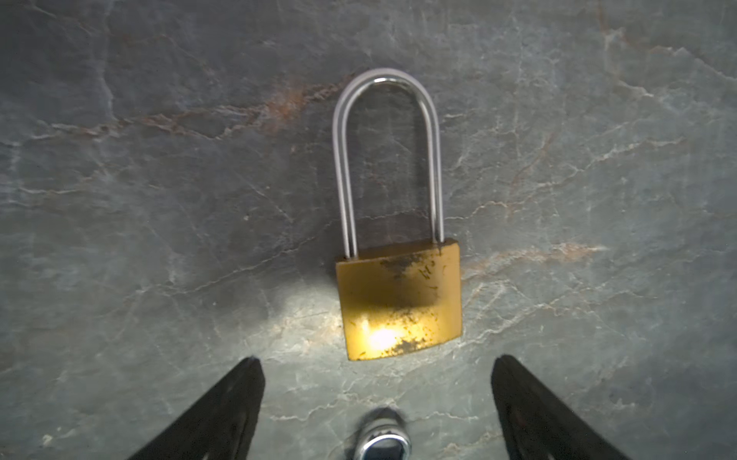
Prompt: Figure out whether the brass padlock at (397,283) lies left or right of the hand.
Response: right

Prompt: In the wrist camera image, what side-to-side and up-down translation aligns the tool tip with the shackle? Give it in cm. A rough figure will do. Say it as you would aloud.
Response: right: zero centimetres and up: nine centimetres

Prompt: What's the approach-axis offset to the brass padlock from the fingertips? Give it in cm. A rough figure will do. Say it as you would aloud.
Response: three centimetres

Prompt: Estimate how much forward motion is left before the fingertips come level with the shackle. Give it in cm. A rough figure will do. Say it as you would aloud.
Response: six centimetres

